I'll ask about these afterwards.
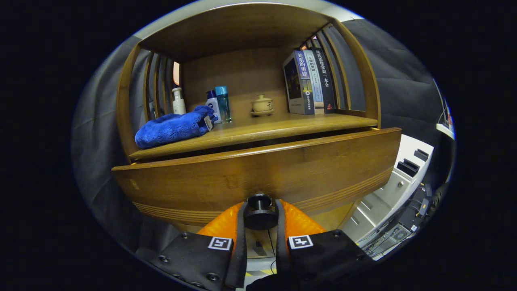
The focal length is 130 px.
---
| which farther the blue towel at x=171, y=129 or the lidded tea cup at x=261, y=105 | the lidded tea cup |
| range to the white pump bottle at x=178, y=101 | 37.1 cm |
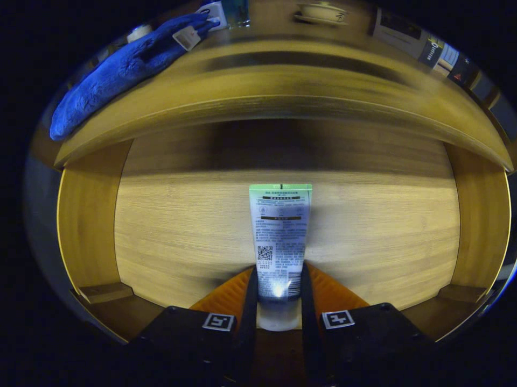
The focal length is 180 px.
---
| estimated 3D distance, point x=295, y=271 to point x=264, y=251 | 2.7 cm |
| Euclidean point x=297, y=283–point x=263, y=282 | 2.3 cm |
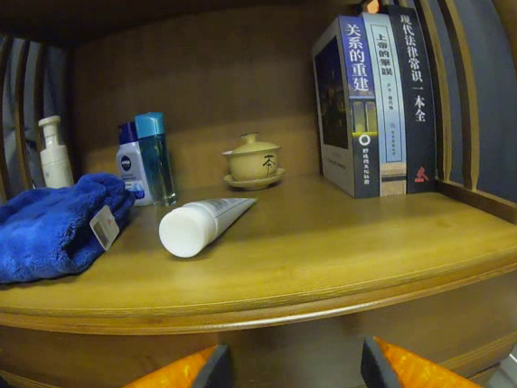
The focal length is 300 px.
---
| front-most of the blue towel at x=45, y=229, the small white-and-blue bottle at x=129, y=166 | the blue towel |
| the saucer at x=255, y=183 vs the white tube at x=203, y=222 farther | the saucer |
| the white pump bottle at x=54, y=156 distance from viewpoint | 35.6 cm |
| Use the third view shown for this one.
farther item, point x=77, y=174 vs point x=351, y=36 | point x=77, y=174 |
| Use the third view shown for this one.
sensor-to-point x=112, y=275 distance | 19.1 cm |
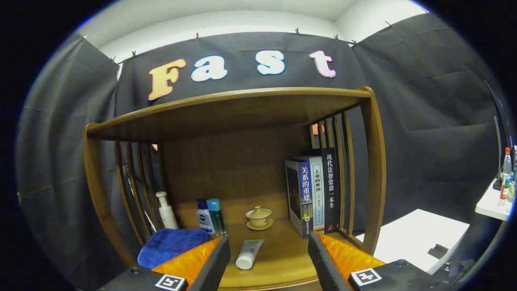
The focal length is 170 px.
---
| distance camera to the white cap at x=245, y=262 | 27.4 cm |
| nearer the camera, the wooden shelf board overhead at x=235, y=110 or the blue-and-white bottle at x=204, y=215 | the wooden shelf board overhead |
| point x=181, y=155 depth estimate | 57.9 cm |
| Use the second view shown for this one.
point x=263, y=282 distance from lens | 10.7 cm |
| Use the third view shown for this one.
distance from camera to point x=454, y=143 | 26.8 cm |
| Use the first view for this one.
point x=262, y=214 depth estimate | 11.7 cm |
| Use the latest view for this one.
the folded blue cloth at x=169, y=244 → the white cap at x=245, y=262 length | 19.9 cm |
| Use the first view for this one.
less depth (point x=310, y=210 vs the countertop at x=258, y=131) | point x=310, y=210 |
